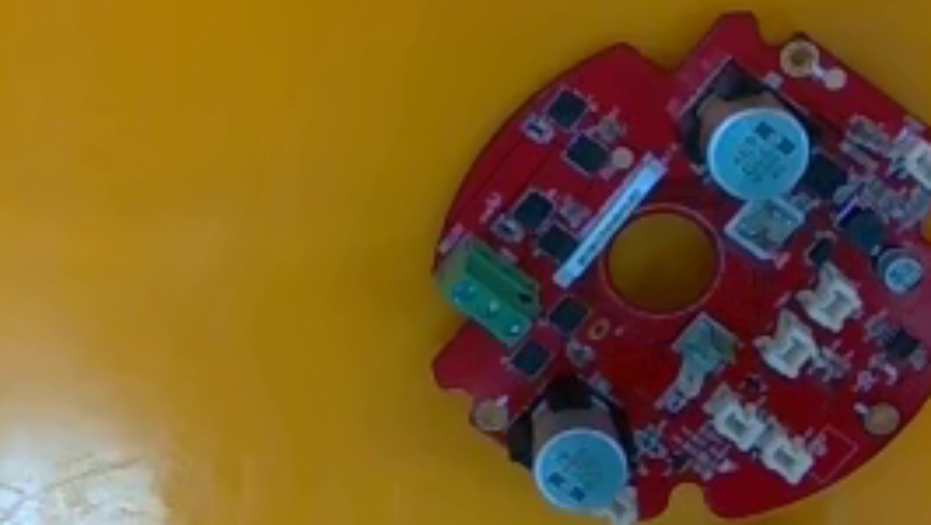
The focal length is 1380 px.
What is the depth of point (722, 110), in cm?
22.6
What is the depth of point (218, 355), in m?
0.26
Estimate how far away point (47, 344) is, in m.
0.25
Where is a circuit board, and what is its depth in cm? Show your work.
Location: (820, 313)
Edges: (522, 459), (885, 95)
Size in pixels = √((885 - 522)² + (459 - 95)²) = 514 px
Physical size ≈ 8.9 cm
Depth = focal length × physical size / size in pixels = 1380 × 8.9 / 514 = 23.9 cm
